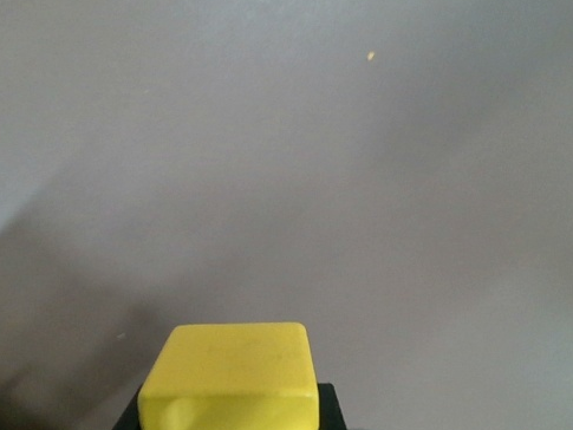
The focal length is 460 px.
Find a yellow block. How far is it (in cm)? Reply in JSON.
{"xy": [228, 402], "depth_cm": 12.7}
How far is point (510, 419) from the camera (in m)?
0.457
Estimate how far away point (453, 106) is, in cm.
36.2
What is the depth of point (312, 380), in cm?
13.3
